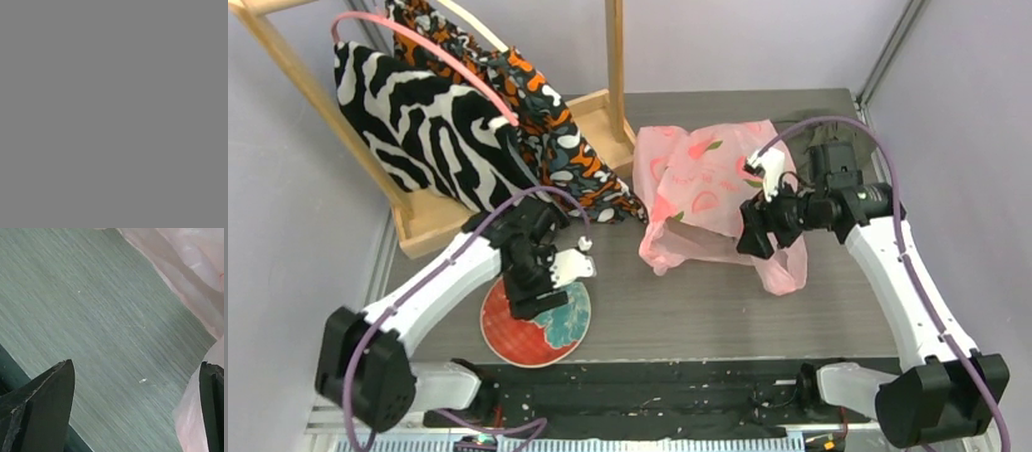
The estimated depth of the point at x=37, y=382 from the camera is 119mm.
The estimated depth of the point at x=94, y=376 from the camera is 351mm.
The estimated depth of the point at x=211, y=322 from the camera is 308mm.
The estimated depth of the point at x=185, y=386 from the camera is 324mm.
